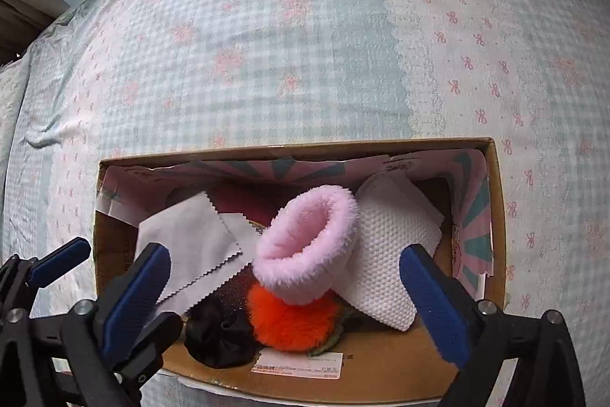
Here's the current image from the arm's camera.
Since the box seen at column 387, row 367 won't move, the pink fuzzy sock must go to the right in the image to meet it.
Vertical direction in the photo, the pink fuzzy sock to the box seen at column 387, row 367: down.
